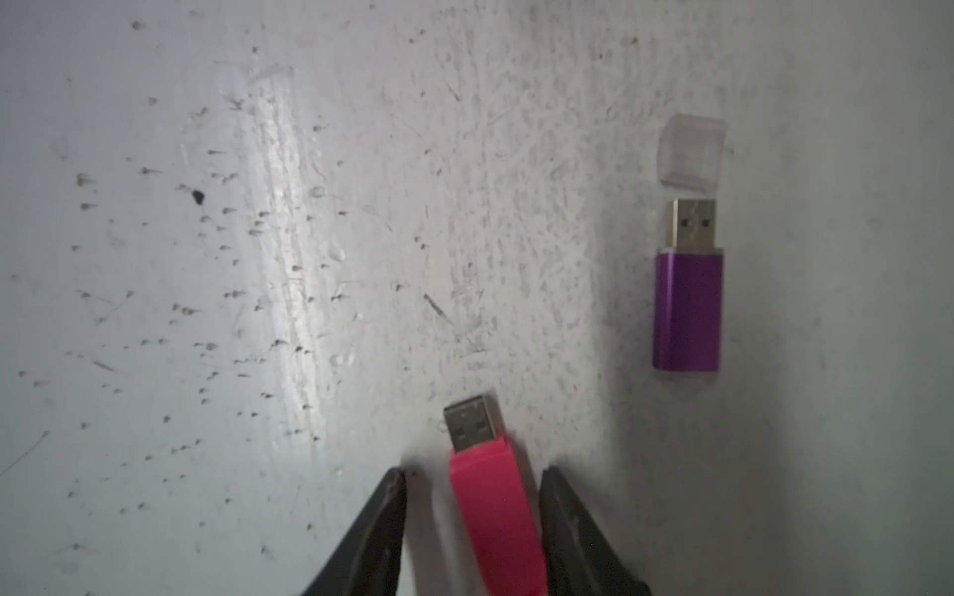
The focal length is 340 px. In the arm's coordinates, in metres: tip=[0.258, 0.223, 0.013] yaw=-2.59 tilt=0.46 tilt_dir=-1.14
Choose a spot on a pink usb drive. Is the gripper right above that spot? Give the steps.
Pink usb drive: pixel (491, 495)
Where the gripper would land: (475, 486)
Offset right in the picture ≈ 0.004 m
Offset up in the picture ≈ 0.000 m
Picture right, in the arm's axes = (cos(yaw), sin(yaw)) = (cos(-2.59), sin(-2.59)) = (-0.852, -0.524)
Picture up, in the arm's axes = (-sin(yaw), cos(yaw)) = (0.524, -0.852)
Move = offset right × picture right + offset up × picture up = 0.004 × (-0.852, -0.524) + 0.000 × (0.524, -0.852) = (-0.003, -0.002) m
Goal = tip + move = (0.258, 0.223) + (-0.003, -0.002) = (0.255, 0.221) m
Length of the move = √((-0.003)² + (-0.002)²) = 0.004 m
Lined up (within 0.02 m)? 0.004 < 0.02, so yes
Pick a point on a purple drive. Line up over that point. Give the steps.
Purple drive: pixel (687, 309)
Where the gripper would land: (475, 486)
Offset right in the picture ≈ 0.058 m
Offset up in the picture ≈ 0.047 m
Picture right, in the arm's axes = (cos(yaw), sin(yaw)) = (cos(-2.59), sin(-2.59)) = (-0.852, -0.524)
Picture up, in the arm's axes = (-sin(yaw), cos(yaw)) = (0.524, -0.852)
Move = offset right × picture right + offset up × picture up = 0.058 × (-0.852, -0.524) + 0.047 × (0.524, -0.852) = (-0.025, -0.070) m
Goal = tip + move = (0.258, 0.223) + (-0.025, -0.070) = (0.233, 0.153) m
Length of the move = √((-0.025)² + (-0.070)²) = 0.074 m
Lined up before the move (within 0.02 m)? 0.074 ≥ 0.02, so no
